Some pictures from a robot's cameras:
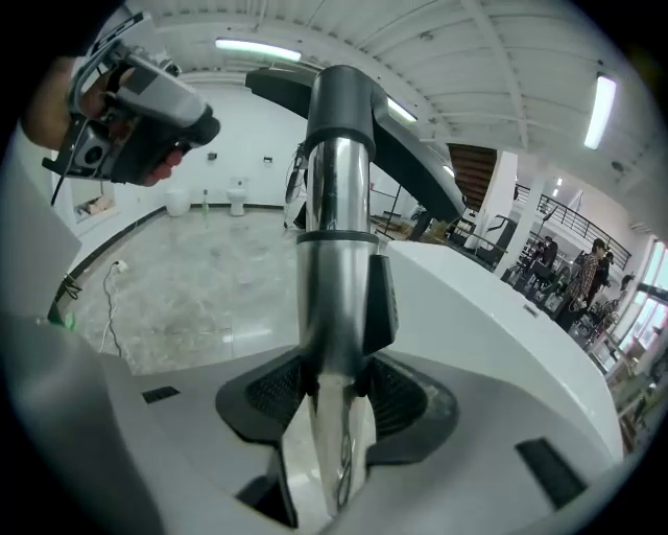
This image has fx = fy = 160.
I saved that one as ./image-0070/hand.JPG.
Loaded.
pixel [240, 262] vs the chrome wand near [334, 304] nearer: the chrome wand near [334, 304]
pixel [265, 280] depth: 1.19 m
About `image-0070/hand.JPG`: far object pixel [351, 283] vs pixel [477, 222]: pixel [477, 222]
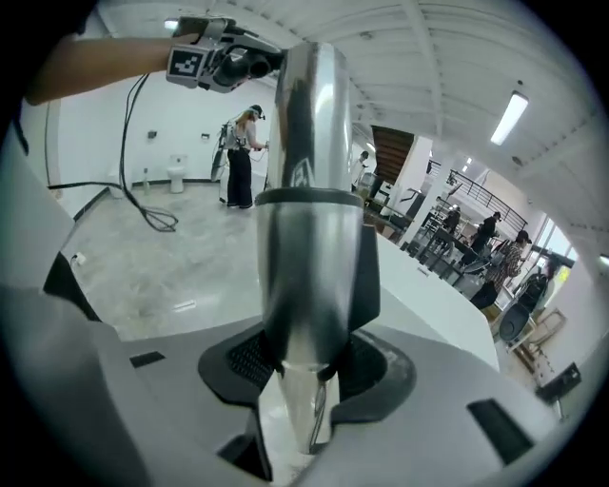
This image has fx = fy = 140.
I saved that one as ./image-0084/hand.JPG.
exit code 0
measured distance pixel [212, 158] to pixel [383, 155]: 5.06 m
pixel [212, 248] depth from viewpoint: 1.28 m
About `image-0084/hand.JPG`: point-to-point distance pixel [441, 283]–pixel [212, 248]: 2.06 m
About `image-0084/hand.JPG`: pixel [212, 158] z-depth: 2.64 m
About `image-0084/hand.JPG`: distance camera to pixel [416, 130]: 2.39 m
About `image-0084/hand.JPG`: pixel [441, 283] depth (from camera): 0.88 m
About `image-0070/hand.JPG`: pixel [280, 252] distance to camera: 1.66 m
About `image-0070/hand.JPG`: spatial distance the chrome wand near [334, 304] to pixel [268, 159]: 3.85 m
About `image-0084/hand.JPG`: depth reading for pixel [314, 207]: 0.05 m
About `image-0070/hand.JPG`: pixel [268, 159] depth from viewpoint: 2.76 m
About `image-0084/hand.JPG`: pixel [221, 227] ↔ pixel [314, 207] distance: 1.92 m
